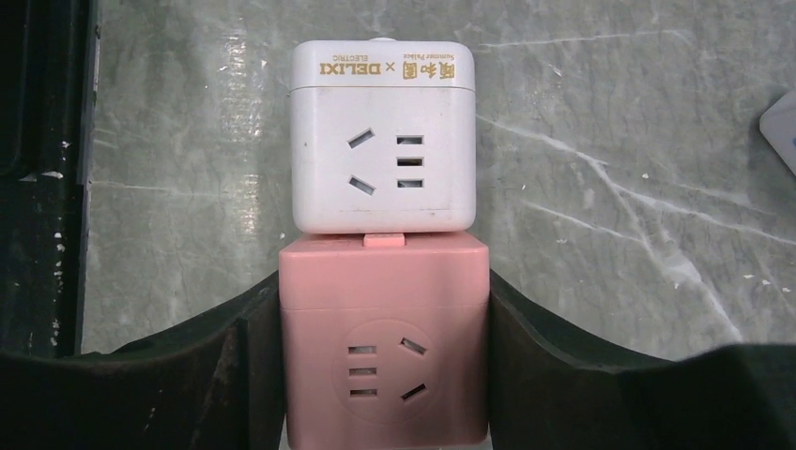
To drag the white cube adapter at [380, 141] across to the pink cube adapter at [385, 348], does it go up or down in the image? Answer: Down
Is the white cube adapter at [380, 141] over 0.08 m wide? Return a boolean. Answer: False
